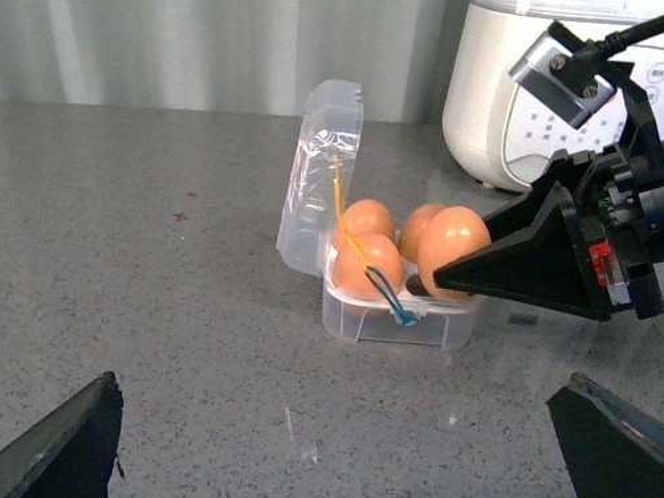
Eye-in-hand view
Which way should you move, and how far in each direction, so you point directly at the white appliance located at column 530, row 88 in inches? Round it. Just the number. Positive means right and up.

(4, 1)

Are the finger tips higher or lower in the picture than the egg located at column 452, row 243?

Lower

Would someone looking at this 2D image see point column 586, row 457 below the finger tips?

Yep

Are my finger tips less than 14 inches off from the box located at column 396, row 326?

Yep

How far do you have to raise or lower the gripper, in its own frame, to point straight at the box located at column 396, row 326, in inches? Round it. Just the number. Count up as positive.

-4

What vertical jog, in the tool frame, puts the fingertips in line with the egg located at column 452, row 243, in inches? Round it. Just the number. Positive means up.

-2

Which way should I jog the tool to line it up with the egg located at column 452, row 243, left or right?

right

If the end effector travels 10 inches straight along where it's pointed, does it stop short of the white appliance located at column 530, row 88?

Nope

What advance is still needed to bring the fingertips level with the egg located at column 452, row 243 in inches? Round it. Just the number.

7

